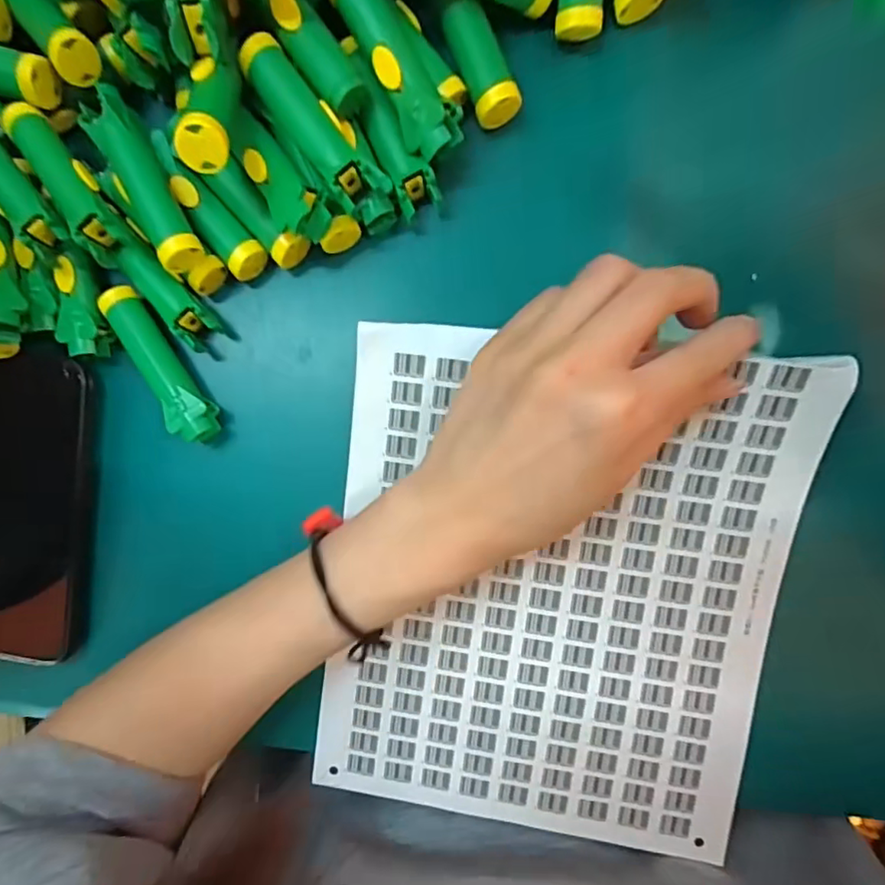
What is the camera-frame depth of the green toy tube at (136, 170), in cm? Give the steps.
Edge pixels: (98, 88), (193, 269)
True size across the line of sight ≈ 9.2 cm
Apparent size = √((193 − 98)² + (269 − 88)²) = 204 px
Focal length ≈ 570 px
Depth = focal length × true size ÷ apparent size = 570 × 9.2 ÷ 204 = 25.7 cm
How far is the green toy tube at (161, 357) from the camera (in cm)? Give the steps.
Edge pixels: (103, 291), (208, 441)
True size across the line of sight ≈ 9.0 cm
Apparent size = √((208 − 103)² + (441 − 291)²) = 183 px
Depth = focal length × true size ÷ apparent size = 570 × 9.0 ÷ 183 = 28.0 cm
